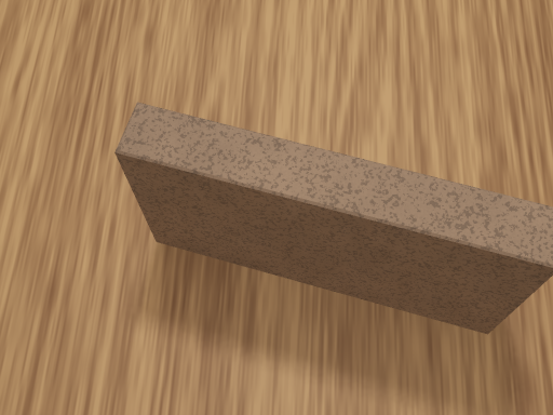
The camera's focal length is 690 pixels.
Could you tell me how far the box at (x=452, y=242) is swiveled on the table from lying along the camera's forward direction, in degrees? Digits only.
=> 72
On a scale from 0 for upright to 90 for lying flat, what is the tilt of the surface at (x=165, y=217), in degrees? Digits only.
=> 0
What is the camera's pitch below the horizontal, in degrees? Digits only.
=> 66
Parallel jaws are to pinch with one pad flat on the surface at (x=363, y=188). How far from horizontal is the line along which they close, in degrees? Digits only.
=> 90
